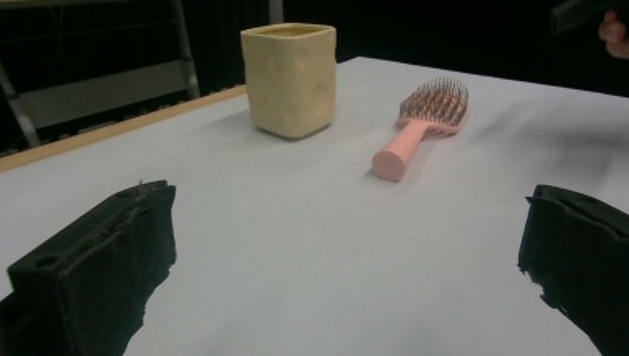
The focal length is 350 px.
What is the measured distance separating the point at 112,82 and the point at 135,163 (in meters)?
1.526

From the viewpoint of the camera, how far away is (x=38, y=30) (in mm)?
1424

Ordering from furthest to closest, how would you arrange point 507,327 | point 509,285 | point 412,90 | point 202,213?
point 412,90
point 202,213
point 509,285
point 507,327

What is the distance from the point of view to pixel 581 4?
1.056 feet

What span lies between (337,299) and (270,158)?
19.0 cm

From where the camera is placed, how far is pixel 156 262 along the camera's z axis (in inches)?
3.13

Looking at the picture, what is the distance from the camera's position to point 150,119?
523 millimetres

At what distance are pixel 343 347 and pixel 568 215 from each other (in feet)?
0.467

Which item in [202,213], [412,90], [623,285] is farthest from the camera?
[412,90]

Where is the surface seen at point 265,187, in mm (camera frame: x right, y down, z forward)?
(-43, 9, 315)

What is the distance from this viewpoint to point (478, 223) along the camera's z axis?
0.871 feet

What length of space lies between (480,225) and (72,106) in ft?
5.839

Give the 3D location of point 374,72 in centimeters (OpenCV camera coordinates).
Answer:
(10.8, -19.0, 63.6)

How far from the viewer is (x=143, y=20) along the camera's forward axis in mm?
1686

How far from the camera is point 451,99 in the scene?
412 millimetres

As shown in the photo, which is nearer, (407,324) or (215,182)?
(407,324)

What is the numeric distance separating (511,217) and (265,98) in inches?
10.27

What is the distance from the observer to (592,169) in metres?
0.331

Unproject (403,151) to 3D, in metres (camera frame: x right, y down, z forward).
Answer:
(0.079, -0.023, 0.312)

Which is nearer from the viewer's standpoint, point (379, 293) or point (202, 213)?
point (379, 293)

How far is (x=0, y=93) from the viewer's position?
4.427ft

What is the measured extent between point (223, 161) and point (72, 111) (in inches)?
61.60

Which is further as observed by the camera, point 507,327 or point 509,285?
point 509,285
